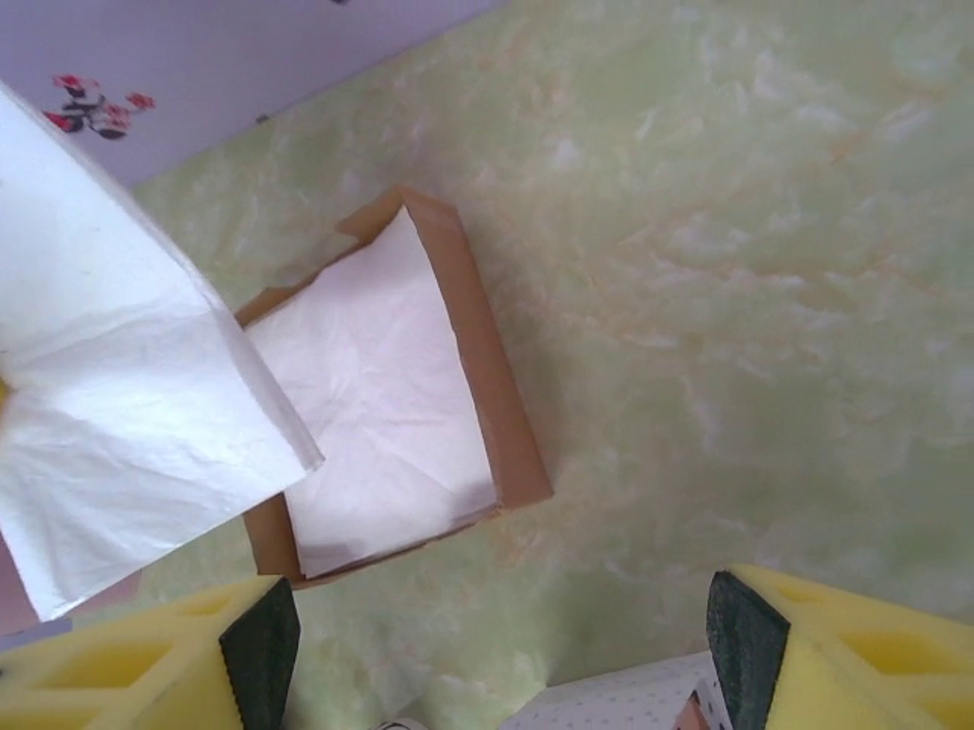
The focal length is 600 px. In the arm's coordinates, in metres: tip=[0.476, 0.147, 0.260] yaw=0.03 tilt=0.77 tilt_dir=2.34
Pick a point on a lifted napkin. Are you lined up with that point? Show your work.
Lifted napkin: at (122, 382)
Going straight down, the gripper lands at: (767, 479)
Gap right in the picture: about -0.214 m
Gap up in the picture: about 0.049 m
Picture right, in the arm's axes = (cos(yaw), sin(yaw)) = (cos(0.03), sin(0.03)) = (1.000, 0.030)
Picture up, in the arm's axes = (-sin(yaw), cos(yaw)) = (-0.030, 1.000)
Move = gap right * picture right + gap up * picture up = -0.214 * (1.000, 0.030) + 0.049 * (-0.030, 1.000) = (-0.215, 0.043) m
Goal = tip + move = (0.476, 0.147) + (-0.215, 0.043) = (0.261, 0.190) m
Distance to move = sqrt((-0.215)^2 + 0.043^2) = 0.219 m
Lined up (within 0.02 m)? 0.219 >= 0.02, so no
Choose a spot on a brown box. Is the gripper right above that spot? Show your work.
Brown box: at (495, 403)
Going straight down, the gripper lands at: (767, 479)
Gap right in the picture: about -0.134 m
Gap up in the picture: about 0.042 m
Picture right, in the arm's axes = (cos(yaw), sin(yaw)) = (cos(0.03), sin(0.03)) = (1.000, 0.030)
Picture up, in the arm's axes = (-sin(yaw), cos(yaw)) = (-0.030, 1.000)
Move = gap right * picture right + gap up * picture up = -0.134 * (1.000, 0.030) + 0.042 * (-0.030, 1.000) = (-0.135, 0.038) m
Goal = tip + move = (0.476, 0.147) + (-0.135, 0.038) = (0.341, 0.185) m
Distance to move = sqrt((-0.135)^2 + 0.038^2) = 0.140 m
Lined up (within 0.02 m)? 0.140 >= 0.02, so no
